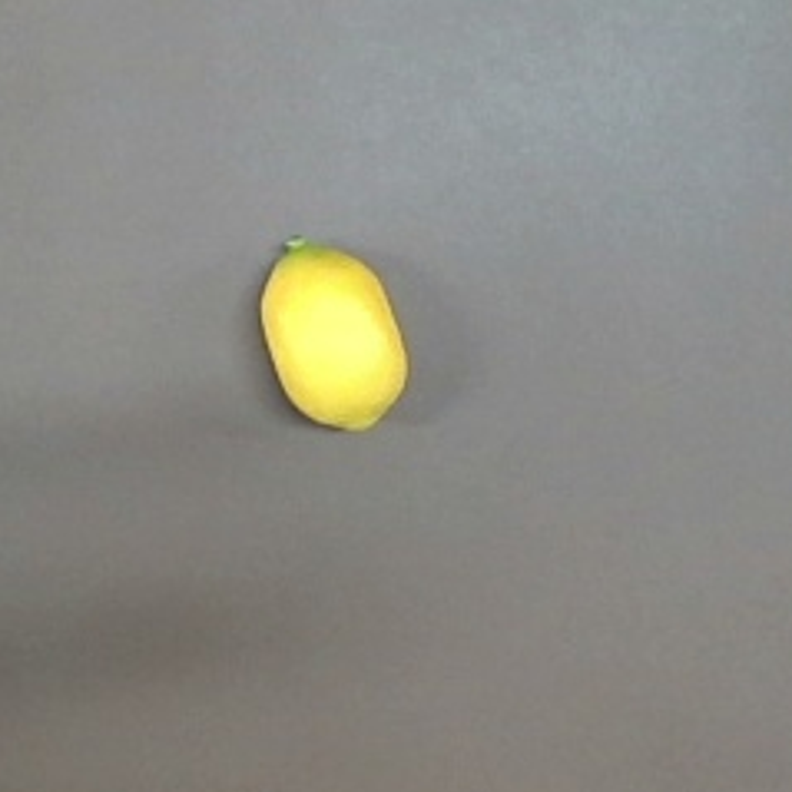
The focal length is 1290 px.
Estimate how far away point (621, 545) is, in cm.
64.6
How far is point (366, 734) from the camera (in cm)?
66.9
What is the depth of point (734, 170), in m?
0.609
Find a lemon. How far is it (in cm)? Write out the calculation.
Location: (333, 339)
Endpoints: (296, 241), (367, 430)
Span in the image = sqrt((367 - 296)**2 + (430 - 241)**2) = 202 px
Physical span ~ 9.4 cm
Depth = focal length * physical span / span in the image = 1290 * 9.4 / 202 = 60.0 cm
